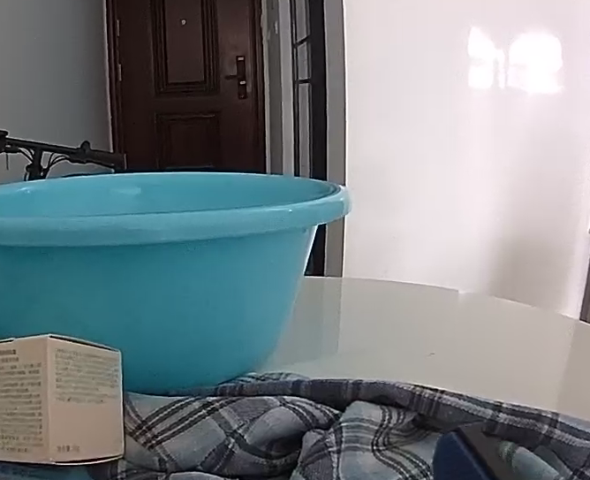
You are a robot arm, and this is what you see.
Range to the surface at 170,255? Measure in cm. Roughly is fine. 26
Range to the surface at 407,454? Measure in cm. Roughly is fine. 25
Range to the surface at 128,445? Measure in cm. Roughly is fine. 25
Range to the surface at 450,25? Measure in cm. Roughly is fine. 154
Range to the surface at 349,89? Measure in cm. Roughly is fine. 156
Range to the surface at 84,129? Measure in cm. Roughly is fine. 330
